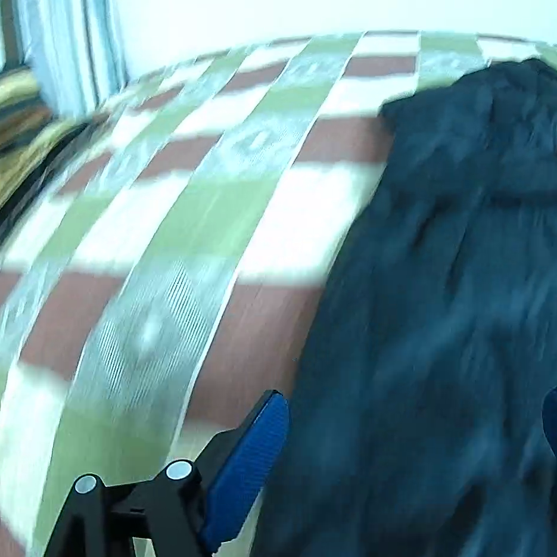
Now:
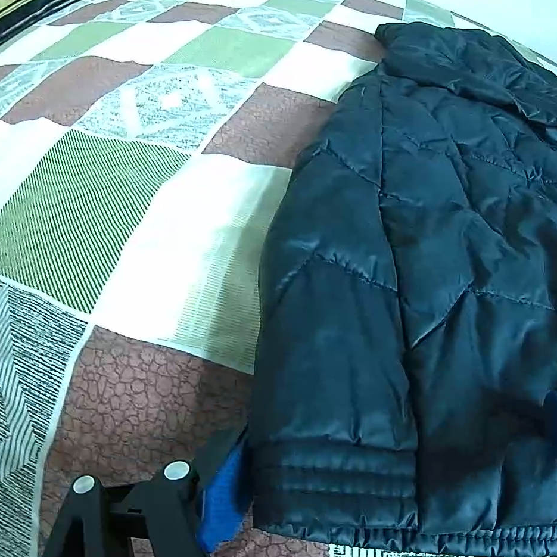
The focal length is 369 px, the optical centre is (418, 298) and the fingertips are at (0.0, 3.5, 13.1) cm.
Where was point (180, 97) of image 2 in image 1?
[153, 334]
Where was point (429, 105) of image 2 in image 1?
[444, 263]
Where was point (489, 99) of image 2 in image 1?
[535, 195]
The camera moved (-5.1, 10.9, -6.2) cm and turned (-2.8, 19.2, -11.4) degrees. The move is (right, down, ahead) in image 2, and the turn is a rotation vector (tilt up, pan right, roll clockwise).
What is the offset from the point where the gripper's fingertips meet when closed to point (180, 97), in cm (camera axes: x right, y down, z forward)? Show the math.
Same point in image 1: (153, 334)
Lens distortion: large, but it mostly cancels out here
Without the rotation = (153, 334) rotated by (2.8, -19.2, 11.4) degrees = (-107, 236)
Shift in x = -107 - 180 = -287 px
Pixels from centre = -107 - 418 = -525 px
Depth = (focal length * move right - pixels from centre * move ahead) / shift = (369 * (-5.1) - (-525) * (-6.2)) / (-287) = (-1881.9 - 3255) / (-287) = -5136.9 / (-287) = 17.9 cm
Right of the camera: about -15.8 cm
Down from the camera: about -13.3 cm
Offset = (right, down, depth) - fingertips = (-15.8, -13.3, 17.9) - (0.0, 3.5, 13.1) = (-15.8, -16.8, 4.8) cm
If I closed now, would that point be between the fingertips? no
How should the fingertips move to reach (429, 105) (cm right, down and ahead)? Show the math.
Same point in image 1: (444, 263)
Lens distortion: too large to triangulate
Depth by eye: about 23.1 cm
Right of the camera: about 0.8 cm
Down from the camera: about -13.4 cm
Offset = (right, down, depth) - fingertips = (0.8, -13.4, 23.1) - (0.0, 3.5, 13.1) = (0.8, -16.9, 10.0) cm
If I closed now, would that point be between the fingertips? no
